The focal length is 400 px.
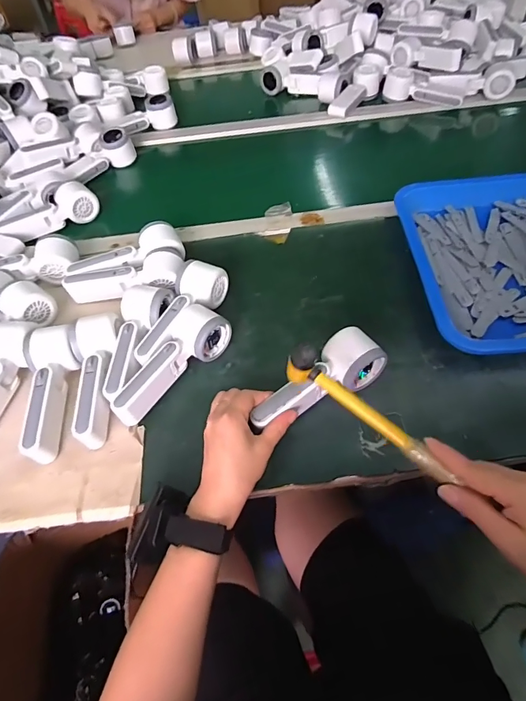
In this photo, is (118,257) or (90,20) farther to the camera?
(90,20)

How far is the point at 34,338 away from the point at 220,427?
26.5 centimetres

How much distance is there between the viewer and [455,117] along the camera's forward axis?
87.6cm

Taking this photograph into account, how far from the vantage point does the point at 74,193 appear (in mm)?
680

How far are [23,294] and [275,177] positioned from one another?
69.6 centimetres

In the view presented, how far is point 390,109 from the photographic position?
0.876 meters

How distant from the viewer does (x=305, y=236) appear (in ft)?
2.100

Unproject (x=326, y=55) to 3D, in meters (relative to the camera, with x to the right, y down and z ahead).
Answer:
(0.150, -0.703, 0.959)

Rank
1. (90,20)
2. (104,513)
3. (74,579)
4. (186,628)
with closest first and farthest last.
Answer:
(186,628), (104,513), (74,579), (90,20)

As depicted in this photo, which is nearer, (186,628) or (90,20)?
(186,628)

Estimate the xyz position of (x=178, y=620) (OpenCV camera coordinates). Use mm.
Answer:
(-70, 223, 332)

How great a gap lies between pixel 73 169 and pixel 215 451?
25.97 inches

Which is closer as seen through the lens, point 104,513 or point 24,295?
point 104,513

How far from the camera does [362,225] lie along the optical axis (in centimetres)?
64.0

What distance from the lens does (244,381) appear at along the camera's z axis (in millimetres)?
500

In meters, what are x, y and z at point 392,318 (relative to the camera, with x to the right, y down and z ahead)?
(0.175, -0.043, 0.543)

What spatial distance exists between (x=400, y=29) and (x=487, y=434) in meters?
0.960

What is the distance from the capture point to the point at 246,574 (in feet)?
1.952

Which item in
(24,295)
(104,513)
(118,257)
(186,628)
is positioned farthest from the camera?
(118,257)

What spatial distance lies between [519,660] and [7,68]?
1.641 metres

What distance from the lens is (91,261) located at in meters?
0.585

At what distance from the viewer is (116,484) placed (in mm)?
426

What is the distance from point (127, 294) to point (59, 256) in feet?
0.491
